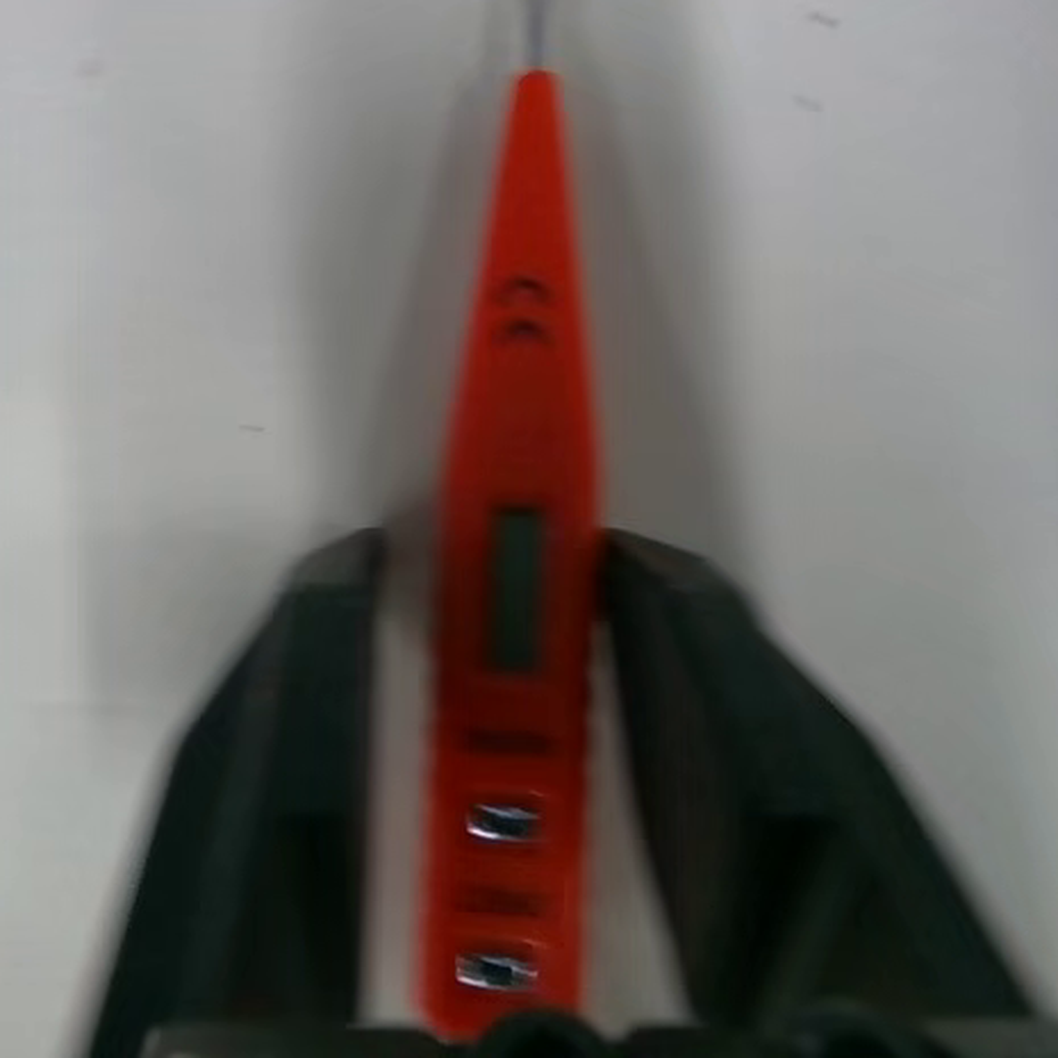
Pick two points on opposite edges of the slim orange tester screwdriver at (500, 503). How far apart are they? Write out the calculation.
Real size ~ 1.7 cm
Opposite edges: (440, 501), (594, 507)
Size in pixels = sqrt((594 - 440)**2 + (507 - 501)**2) = 154 px
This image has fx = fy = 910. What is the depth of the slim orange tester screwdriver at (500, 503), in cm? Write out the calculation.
Depth = focal length * real size / size in pixels = 910 * 1.7 / 154 = 10.0 cm
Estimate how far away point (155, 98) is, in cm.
10.0
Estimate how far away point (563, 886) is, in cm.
9.3
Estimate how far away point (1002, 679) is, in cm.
9.8
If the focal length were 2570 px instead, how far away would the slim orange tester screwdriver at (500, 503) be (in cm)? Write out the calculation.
Depth = focal length * real size / size in pixels = 2570 * 1.7 / 154 = 28.4 cm
